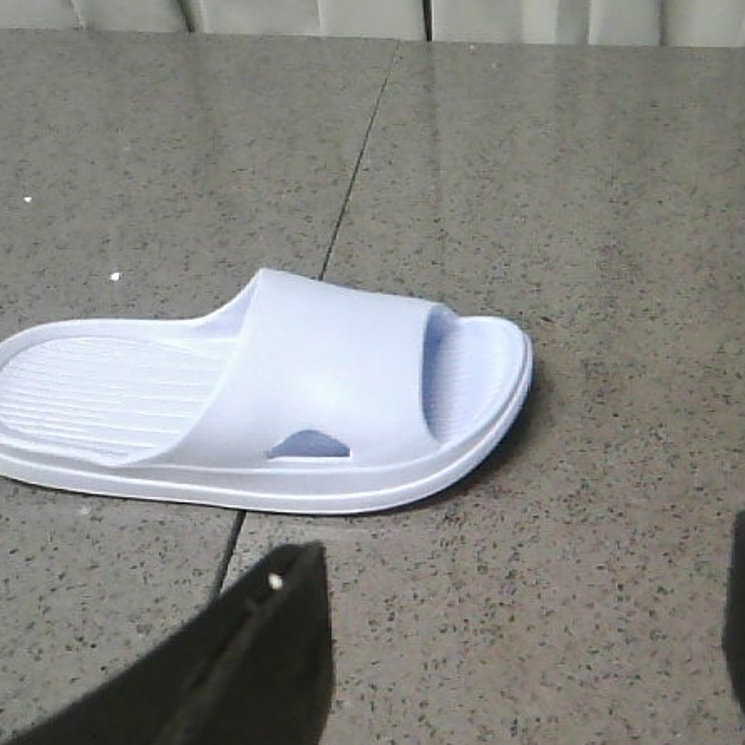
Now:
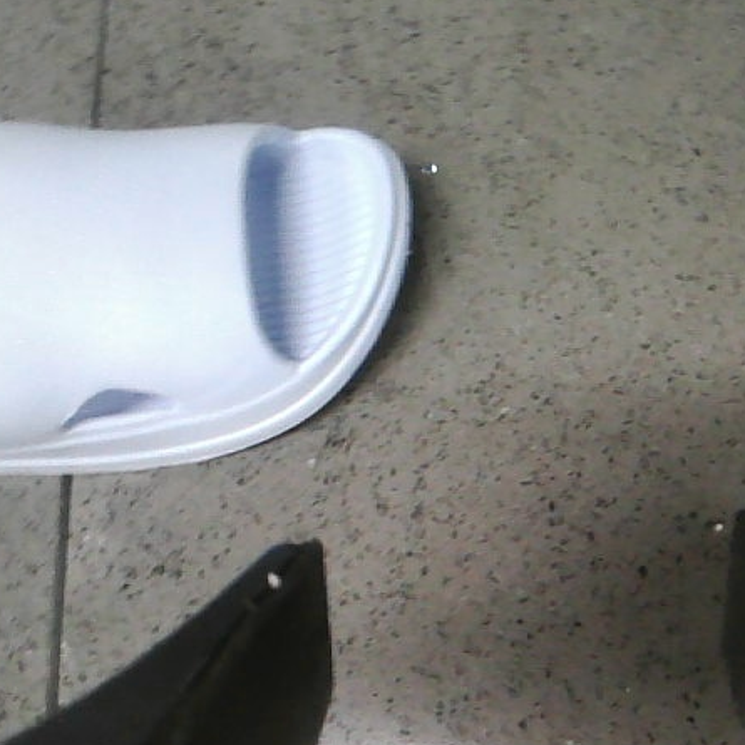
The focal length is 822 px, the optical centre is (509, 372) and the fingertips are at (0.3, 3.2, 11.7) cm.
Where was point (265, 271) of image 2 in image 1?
[426, 385]
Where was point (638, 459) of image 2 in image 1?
[693, 564]
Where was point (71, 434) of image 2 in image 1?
[270, 462]
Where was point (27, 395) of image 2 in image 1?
[255, 420]
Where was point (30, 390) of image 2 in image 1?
[258, 418]
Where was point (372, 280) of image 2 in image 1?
[500, 402]
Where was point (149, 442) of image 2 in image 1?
[321, 483]
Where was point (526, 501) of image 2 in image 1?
[600, 580]
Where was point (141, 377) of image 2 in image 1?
[334, 425]
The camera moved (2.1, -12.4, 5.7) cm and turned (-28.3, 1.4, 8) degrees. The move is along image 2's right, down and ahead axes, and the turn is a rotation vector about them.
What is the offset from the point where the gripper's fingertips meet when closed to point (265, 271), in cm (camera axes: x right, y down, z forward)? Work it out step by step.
In image 1: (426, 385)
Lens distortion: small
With the camera's turn undone = (426, 385) rotated by (28.3, -1.4, -8) degrees = (366, -38)
Shift in y = -38 - 271 = -309 px
Pixels from centre = -38 - 372 = -410 px
Depth = (focal length * move down - pixels from centre * move ahead) / shift = (822 * (-12.4) - (-410) * 5.7) / (-309) = (-10192.8 - (-2337)) / (-309) = -7855.8 / (-309) = 25.4 cm
Right of the camera = (x - centre x) * depth / focal length = (265 - 509) * 25.4 / 822 = -7.5 cm
Down from the camera = (y - centre y) * depth / focal length = (271 - 372) * 25.4 / 822 = -3.1 cm
From the fingertips = (right, down, depth) - fingertips = (-7.5, -3.1, 25.4) - (0.3, 3.2, 11.7) = (-7.8, -6.3, 13.7) cm
Would closing now pinch that exact spot? no
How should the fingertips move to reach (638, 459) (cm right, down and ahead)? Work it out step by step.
In image 1: (693, 564)
Lens distortion: small
With the camera's turn undone = (693, 564) rotated by (28.3, -1.4, -8) degrees = (671, 124)
Shift in y = 124 - 459 = -335 px
Pixels from centre = 124 - 372 = -248 px
Depth = (focal length * move down - pixels from centre * move ahead) / shift = (822 * (-12.4) - (-248) * 5.7) / (-335) = (-10192.8 - (-1413.6)) / (-335) = -8779.2 / (-335) = 26.2 cm
Right of the camera = (x - centre x) * depth / focal length = (638 - 509) * 26.2 / 822 = 4.1 cm
Down from the camera = (y - centre y) * depth / focal length = (459 - 372) * 26.2 / 822 = 2.8 cm
From the fingertips = (right, down, depth) - fingertips = (4.1, 2.8, 26.2) - (0.3, 3.2, 11.7) = (3.8, -0.4, 14.5) cm
Would closing now pinch that exact spot? no
